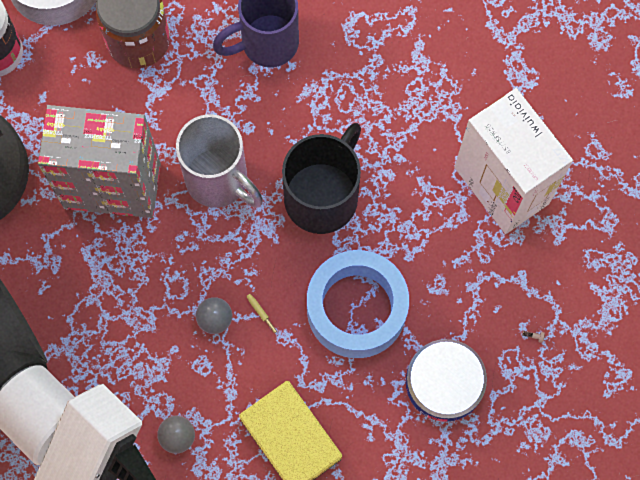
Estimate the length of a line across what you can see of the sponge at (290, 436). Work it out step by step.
Real span ≈ 6.5 cm
Endpoints: (265, 455), (315, 419)
Span in the image = √((315 − 265)² + (455 − 419)²) = 62 px
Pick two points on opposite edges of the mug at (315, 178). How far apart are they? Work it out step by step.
Real span ≈ 8.3 cm
Endpoints: (283, 178), (359, 178)
Span in the image = 359 − 283 = 76 px
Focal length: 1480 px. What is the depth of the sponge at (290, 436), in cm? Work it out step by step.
Depth = focal length × real span / span in the image = 1480 × 6.5 / 62 = 155.2 cm
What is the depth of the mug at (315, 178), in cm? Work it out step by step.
Depth = focal length × real span / span in the image = 1480 × 8.3 / 76 = 161.6 cm
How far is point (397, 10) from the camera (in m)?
1.717
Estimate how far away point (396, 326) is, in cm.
157.3
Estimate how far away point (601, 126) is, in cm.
168.2
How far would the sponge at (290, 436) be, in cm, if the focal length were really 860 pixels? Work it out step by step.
Depth = focal length × real span / span in the image = 860 × 6.5 / 62 = 90.2 cm
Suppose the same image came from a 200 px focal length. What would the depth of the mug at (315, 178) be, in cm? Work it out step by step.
Depth = focal length × real span / span in the image = 200 × 8.3 / 76 = 21.8 cm
